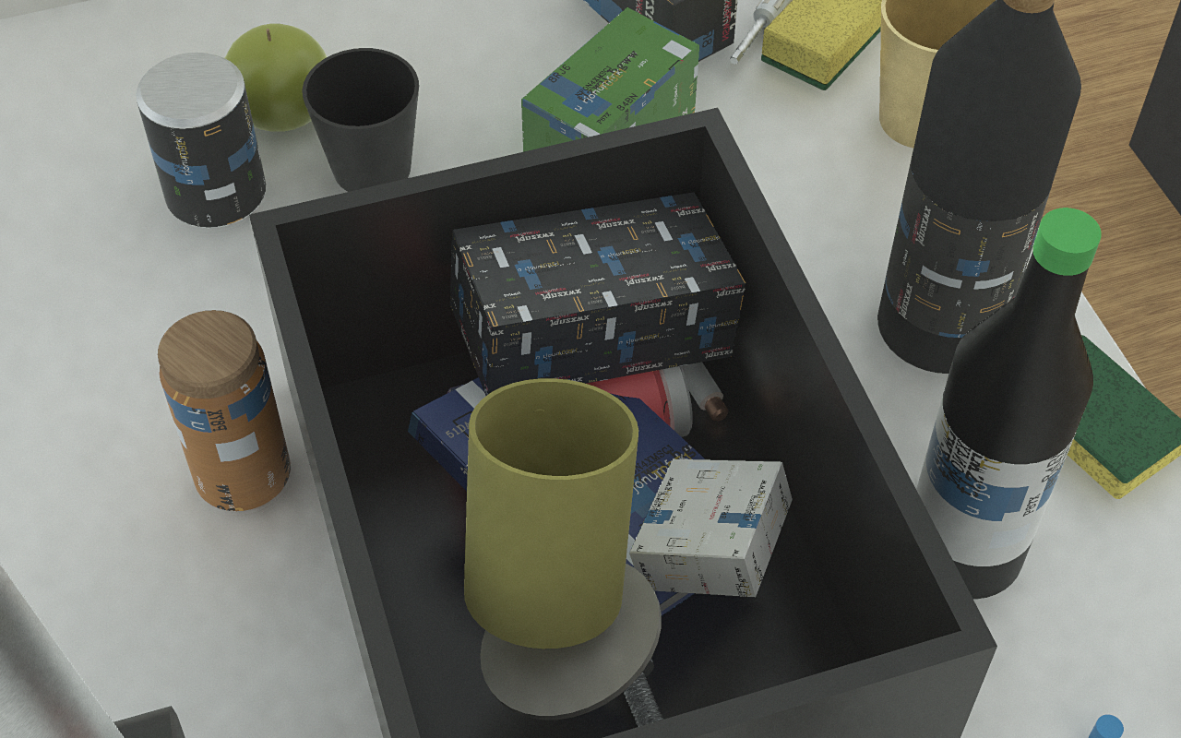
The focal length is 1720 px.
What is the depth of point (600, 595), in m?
0.89
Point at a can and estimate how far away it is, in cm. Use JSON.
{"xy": [202, 138], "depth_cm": 117.5}
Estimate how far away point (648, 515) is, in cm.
97.6
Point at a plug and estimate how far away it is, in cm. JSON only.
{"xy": [705, 390], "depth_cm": 113.8}
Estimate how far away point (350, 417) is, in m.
1.15
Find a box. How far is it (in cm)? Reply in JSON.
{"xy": [595, 292], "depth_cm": 103.0}
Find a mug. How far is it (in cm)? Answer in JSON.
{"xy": [547, 524], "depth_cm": 85.2}
